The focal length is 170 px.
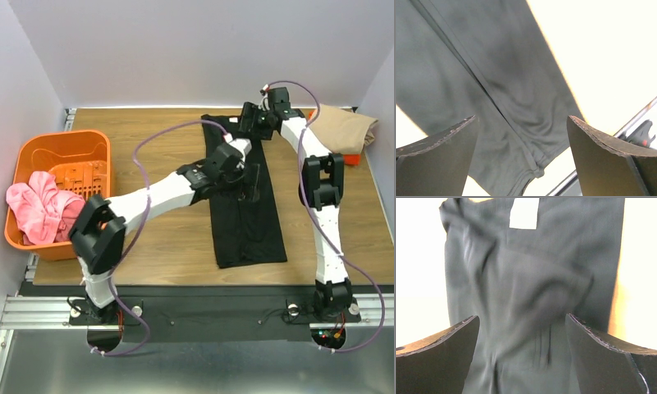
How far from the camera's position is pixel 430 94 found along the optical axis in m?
0.221

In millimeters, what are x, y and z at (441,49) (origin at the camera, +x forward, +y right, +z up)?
(218, -112, 64)

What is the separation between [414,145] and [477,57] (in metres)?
0.173

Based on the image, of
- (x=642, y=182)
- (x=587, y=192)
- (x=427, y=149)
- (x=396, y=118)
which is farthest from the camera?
(x=396, y=118)

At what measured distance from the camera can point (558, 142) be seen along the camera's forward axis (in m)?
0.314

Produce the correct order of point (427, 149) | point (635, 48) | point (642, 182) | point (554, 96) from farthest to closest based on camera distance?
point (635, 48)
point (554, 96)
point (427, 149)
point (642, 182)

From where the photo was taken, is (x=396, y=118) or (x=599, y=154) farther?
(x=396, y=118)

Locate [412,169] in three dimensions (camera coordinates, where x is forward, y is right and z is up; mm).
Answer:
(66, -46, -29)

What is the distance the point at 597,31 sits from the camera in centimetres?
31.6

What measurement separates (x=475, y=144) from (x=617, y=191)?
0.366 ft

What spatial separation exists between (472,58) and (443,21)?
56mm

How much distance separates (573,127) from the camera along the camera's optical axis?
13.0 cm

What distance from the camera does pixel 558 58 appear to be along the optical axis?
0.291 m

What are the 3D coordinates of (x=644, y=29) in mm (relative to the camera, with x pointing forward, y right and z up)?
(369, 268, 155)

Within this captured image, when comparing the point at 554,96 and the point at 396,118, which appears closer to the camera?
the point at 396,118

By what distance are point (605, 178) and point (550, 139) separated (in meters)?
0.232

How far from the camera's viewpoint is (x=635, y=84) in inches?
15.07

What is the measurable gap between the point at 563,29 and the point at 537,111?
14.9cm

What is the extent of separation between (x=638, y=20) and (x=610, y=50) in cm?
10.4

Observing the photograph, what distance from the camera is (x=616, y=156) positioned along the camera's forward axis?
6.6 centimetres

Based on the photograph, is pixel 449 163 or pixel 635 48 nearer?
pixel 449 163

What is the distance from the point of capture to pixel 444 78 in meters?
0.225

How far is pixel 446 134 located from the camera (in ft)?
0.323
